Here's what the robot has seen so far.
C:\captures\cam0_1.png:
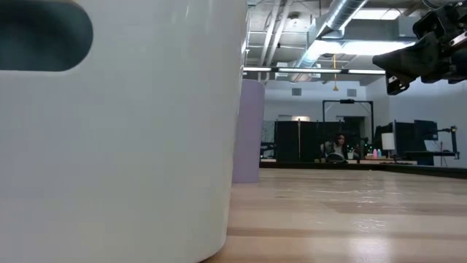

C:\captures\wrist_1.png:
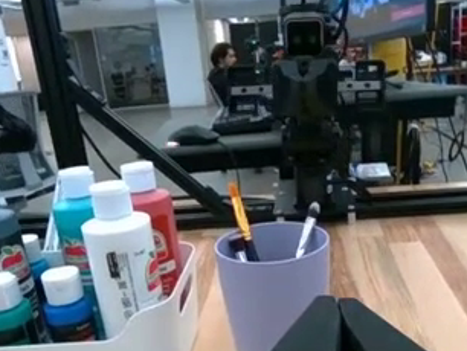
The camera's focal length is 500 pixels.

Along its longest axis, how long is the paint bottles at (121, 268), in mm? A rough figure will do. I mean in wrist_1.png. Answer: 98 millimetres
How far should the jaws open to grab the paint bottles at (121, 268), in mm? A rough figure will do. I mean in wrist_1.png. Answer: 47 millimetres
